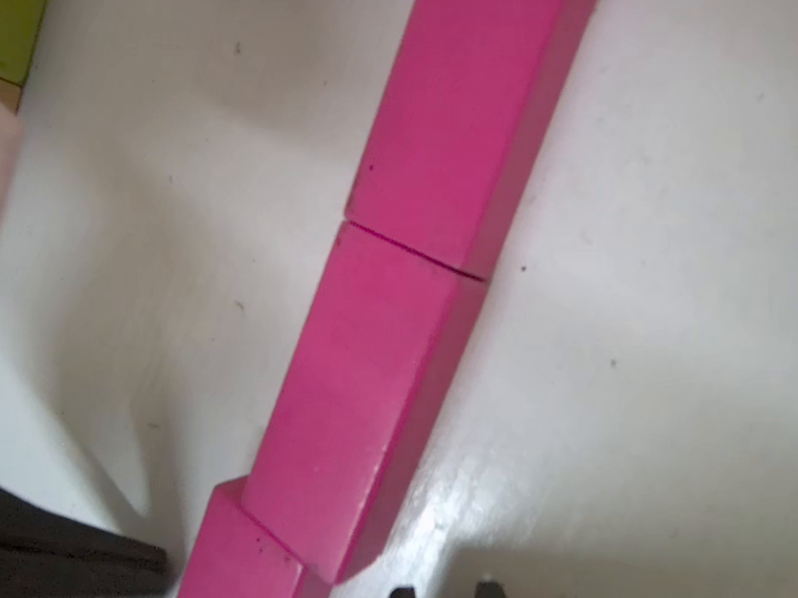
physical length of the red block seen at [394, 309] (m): 0.060
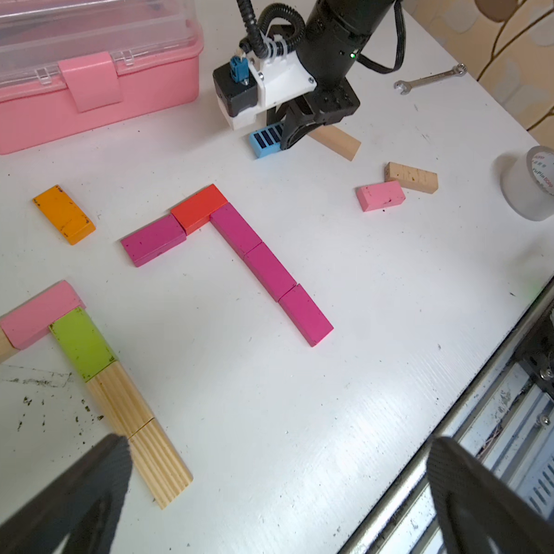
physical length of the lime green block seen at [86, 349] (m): 0.058
